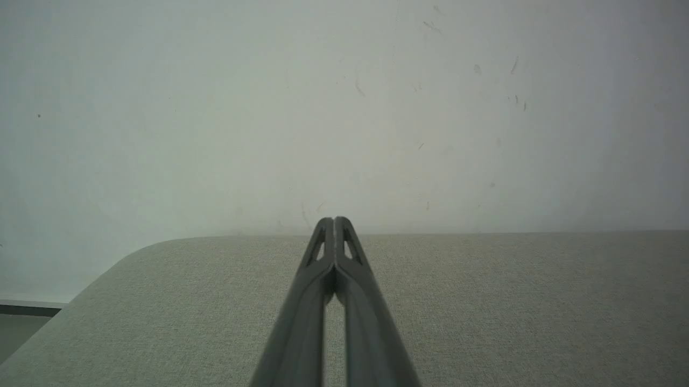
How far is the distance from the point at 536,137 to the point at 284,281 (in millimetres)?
516

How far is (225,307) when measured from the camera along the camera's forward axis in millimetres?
297

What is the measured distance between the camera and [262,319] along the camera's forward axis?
276mm

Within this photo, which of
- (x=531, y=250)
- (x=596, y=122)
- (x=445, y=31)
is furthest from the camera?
(x=596, y=122)

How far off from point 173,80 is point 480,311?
547 mm

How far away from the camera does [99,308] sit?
0.309 m

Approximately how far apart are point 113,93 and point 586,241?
2.514 feet

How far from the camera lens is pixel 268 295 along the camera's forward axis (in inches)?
12.06

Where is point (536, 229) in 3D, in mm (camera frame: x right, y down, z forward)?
(433, 99, 583)

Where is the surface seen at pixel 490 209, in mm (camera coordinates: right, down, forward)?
(313, 52, 562)

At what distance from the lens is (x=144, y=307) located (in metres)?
0.307

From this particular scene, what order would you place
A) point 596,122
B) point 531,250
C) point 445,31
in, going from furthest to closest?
point 596,122 > point 445,31 > point 531,250

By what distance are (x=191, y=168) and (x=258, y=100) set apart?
19.6cm

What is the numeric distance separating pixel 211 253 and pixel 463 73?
1.652 ft

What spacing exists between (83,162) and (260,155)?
13.93 inches

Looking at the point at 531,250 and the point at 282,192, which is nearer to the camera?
the point at 531,250

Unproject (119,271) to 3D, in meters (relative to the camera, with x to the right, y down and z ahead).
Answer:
(-0.332, 0.128, 0.380)

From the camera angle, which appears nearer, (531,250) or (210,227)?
(531,250)

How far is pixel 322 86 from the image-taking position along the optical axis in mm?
446

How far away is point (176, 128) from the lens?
1.552ft

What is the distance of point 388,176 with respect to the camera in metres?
0.526

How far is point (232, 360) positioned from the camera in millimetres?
236

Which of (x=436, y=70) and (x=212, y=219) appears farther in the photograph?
(x=212, y=219)
